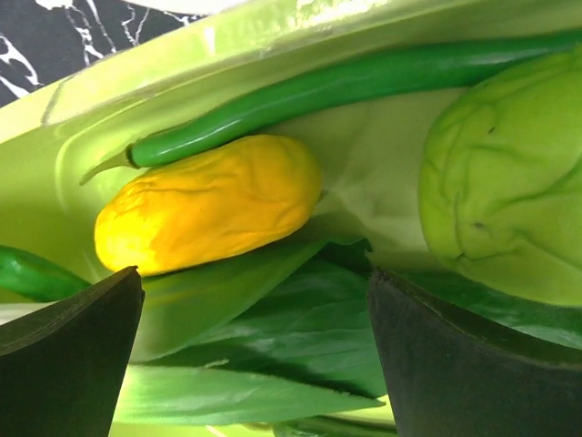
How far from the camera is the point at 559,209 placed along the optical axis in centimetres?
8.9

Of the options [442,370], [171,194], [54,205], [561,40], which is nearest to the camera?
[442,370]

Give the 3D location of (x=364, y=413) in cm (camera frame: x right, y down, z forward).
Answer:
(4.5, 12.0, 24.4)

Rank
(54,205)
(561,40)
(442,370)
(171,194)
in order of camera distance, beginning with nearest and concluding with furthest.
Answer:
(442,370) < (561,40) < (171,194) < (54,205)

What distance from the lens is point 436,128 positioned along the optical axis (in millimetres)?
122

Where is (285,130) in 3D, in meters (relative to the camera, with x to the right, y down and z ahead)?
(-0.003, -0.036, 0.162)

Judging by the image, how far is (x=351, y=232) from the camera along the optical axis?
0.18 m

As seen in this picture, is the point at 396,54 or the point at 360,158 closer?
the point at 396,54

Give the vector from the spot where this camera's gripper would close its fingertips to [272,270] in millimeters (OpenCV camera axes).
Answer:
(7, 0, 4)

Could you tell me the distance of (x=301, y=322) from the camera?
153 mm

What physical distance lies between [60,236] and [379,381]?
17.7 cm

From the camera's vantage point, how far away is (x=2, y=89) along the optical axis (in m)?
0.20

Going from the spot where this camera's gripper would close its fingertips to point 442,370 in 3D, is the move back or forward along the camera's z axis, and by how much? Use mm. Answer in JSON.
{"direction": "back", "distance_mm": 57}

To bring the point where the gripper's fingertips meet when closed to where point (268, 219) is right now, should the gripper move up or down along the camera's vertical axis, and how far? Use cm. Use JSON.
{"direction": "up", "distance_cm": 2.0}

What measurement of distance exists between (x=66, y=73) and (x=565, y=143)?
0.20 m

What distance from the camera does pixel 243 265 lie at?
158 mm

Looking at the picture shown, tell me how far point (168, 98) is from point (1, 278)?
110mm

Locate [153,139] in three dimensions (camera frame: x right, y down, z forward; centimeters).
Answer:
(-6.1, -3.5, 17.0)

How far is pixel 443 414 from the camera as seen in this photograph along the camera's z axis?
0.09m

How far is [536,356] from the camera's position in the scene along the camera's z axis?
0.226 ft

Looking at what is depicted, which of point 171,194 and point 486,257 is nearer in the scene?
point 486,257

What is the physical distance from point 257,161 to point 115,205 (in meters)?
0.07

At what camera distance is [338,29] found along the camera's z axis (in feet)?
0.23

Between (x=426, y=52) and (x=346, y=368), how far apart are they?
120 millimetres

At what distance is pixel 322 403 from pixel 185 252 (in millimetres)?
85

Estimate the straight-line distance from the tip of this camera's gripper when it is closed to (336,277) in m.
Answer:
0.03

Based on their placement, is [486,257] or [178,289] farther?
[178,289]
